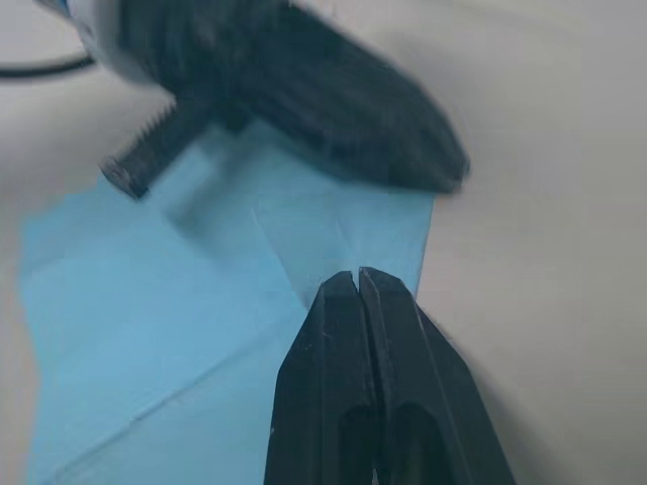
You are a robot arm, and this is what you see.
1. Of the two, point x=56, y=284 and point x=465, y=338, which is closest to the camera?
point x=465, y=338
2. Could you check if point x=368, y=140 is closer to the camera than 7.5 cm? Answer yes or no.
no
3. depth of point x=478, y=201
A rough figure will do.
11 cm
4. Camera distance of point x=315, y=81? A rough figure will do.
10 cm
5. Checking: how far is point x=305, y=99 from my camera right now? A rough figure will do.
10 cm
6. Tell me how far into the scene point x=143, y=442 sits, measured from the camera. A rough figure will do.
9 cm
